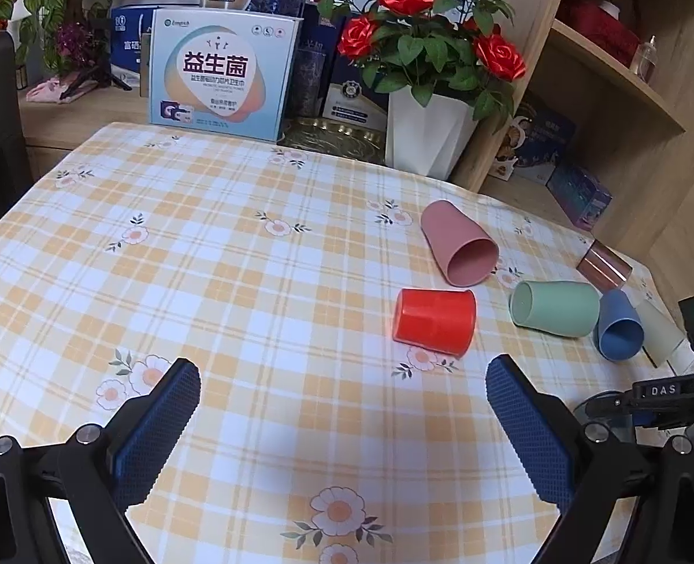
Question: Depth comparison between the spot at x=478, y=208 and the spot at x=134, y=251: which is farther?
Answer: The spot at x=478, y=208

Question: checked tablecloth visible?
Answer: Yes

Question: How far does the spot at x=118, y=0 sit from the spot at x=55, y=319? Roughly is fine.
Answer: About 36 in

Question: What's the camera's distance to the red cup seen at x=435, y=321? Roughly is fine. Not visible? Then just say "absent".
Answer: About 12 in

